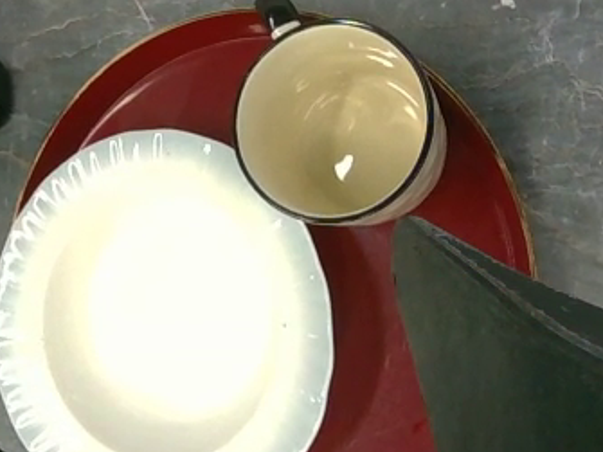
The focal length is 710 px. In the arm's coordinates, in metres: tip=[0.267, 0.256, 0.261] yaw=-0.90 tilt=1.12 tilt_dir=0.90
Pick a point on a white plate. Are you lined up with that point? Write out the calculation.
White plate: pixel (161, 308)
Spot straight below the gripper: (398, 259)
Error right in the image ≈ -0.132 m
Error up in the image ≈ -0.025 m
Image right, in the arm's axes = (cos(yaw), sin(yaw)) = (cos(-0.90), sin(-0.90)) = (0.622, -0.783)
Image up, in the arm's axes = (-sin(yaw), cos(yaw)) = (0.783, 0.622)
Move = error right × image right + error up × image up = -0.132 × (0.622, -0.783) + (-0.025) × (0.783, 0.622) = (-0.102, 0.088) m
Goal = tip + move = (0.267, 0.256) + (-0.102, 0.088) = (0.165, 0.344) m
Length of the move = √((-0.102)² + 0.088²) = 0.135 m
Lined up (within 0.02 m)? 0.135 ≥ 0.02, so no
